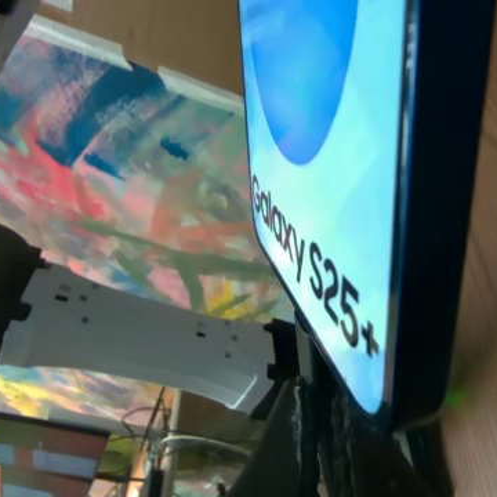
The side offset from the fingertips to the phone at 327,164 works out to 0.1 inches to the right.
